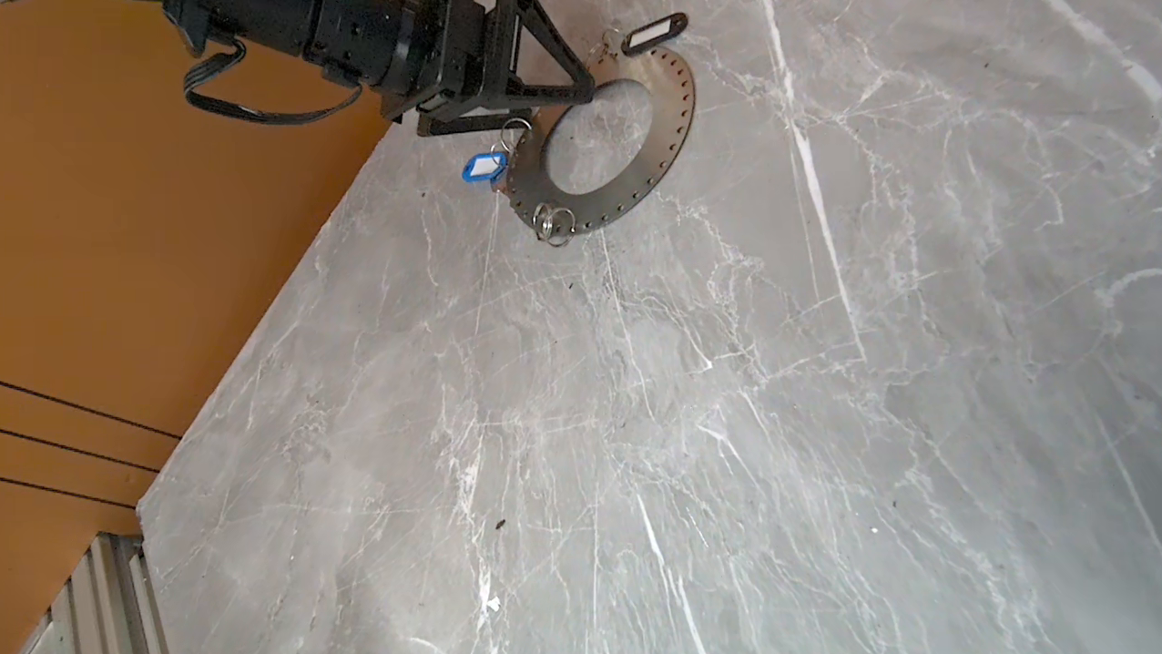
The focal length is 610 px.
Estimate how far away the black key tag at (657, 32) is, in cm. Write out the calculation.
Real size ~ 5.0 cm
Opposite edges: (619, 50), (688, 19)
Size in the image = sqrt((688 - 619)**2 + (50 - 19)**2) = 76 px
Distance = focal length * real size / size in the image = 610 * 5.0 / 76 = 40.1 cm
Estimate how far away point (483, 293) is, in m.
0.405
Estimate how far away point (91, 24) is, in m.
0.440
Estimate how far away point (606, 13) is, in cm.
45.8
